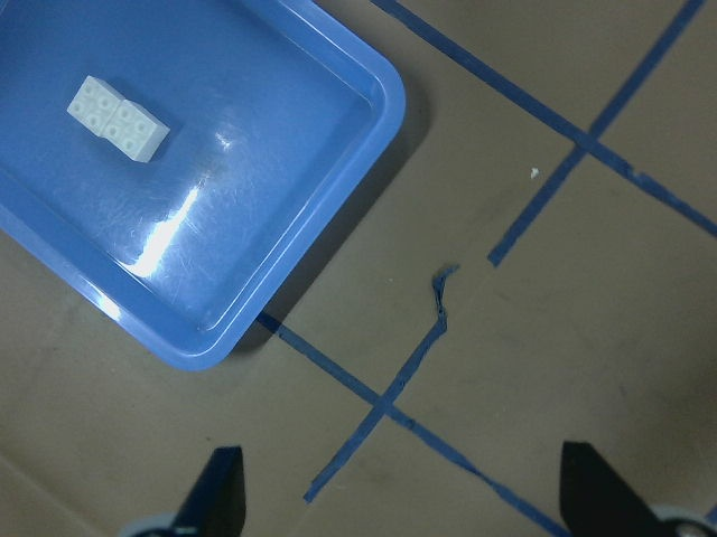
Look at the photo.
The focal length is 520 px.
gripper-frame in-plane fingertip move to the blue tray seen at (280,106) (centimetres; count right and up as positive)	(-7.1, 15.1)
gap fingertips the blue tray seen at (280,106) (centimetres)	29.1
